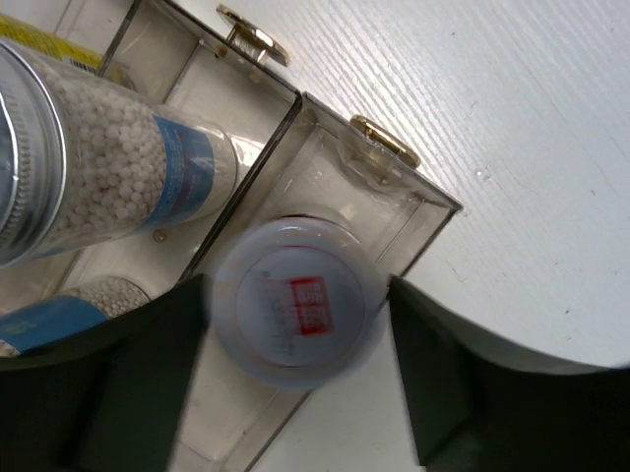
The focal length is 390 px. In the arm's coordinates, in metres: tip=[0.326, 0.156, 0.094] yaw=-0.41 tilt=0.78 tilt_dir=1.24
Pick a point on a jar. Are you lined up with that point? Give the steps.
Jar: pixel (103, 162)
Spot straight below the gripper: (298, 284)
Offset right in the image ≈ -0.050 m
Offset up in the image ≈ 0.043 m
Image right, in the arm's axes = (cos(yaw), sin(yaw)) = (cos(-0.41), sin(-0.41)) = (0.917, -0.399)
Image up, in the arm's axes = (-sin(yaw), cos(yaw)) = (0.399, 0.917)
Move = offset right * image right + offset up * image up = -0.050 * (0.917, -0.399) + 0.043 * (0.399, 0.917) = (-0.029, 0.059) m
New position = tip + move = (0.326, 0.156) + (-0.029, 0.059) = (0.297, 0.215) m
Length of the move = sqrt((-0.029)^2 + 0.059^2) = 0.066 m
Lined up (within 0.02 m)? 0.066 >= 0.02, so no
